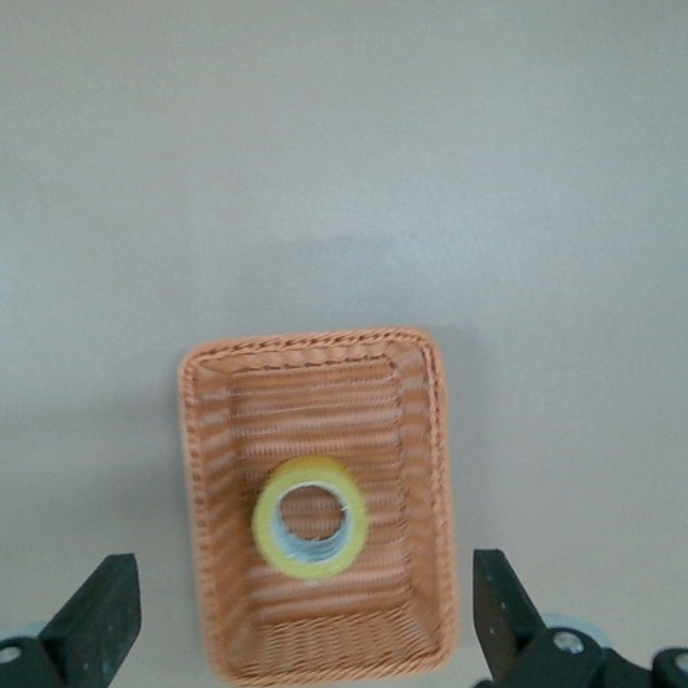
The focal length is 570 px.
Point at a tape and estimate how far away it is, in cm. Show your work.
Pixel: (297, 556)
Edges: (310, 456), (310, 578)
Span in the image = 578 - 456 = 122 px
True span: about 12.1 cm
Distance = focal length * true span / span in the image = 570 * 12.1 / 122 = 56.5 cm
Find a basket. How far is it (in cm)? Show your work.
Pixel: (355, 396)
Edges: (193, 517), (449, 498)
Span in the image = sqrt((449 - 193)^2 + (517 - 498)^2) = 257 px
True span: about 24.4 cm
Distance = focal length * true span / span in the image = 570 * 24.4 / 257 = 54.1 cm
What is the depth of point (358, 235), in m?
0.569
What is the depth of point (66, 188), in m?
0.558
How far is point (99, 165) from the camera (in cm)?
55.7
